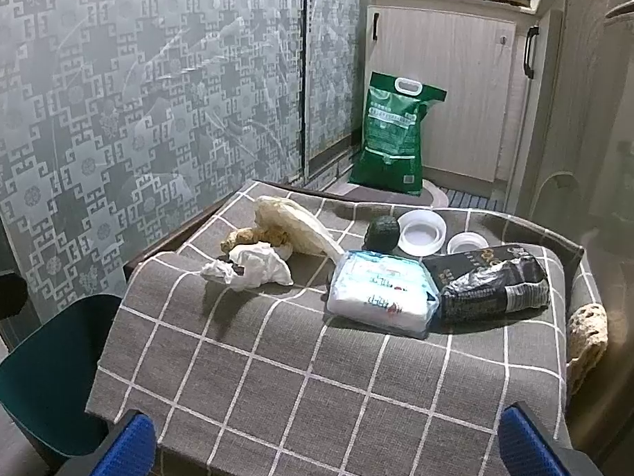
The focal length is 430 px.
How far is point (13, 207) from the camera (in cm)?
46.4
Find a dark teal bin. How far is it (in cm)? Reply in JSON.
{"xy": [42, 382], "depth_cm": 46.7}
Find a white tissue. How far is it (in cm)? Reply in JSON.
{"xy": [262, 264], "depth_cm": 24.6}
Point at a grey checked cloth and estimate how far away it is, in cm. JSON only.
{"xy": [346, 442], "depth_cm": 19.6}
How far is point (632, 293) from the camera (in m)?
0.221
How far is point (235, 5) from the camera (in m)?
0.739
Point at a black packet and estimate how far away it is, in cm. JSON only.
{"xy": [504, 279], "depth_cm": 23.7}
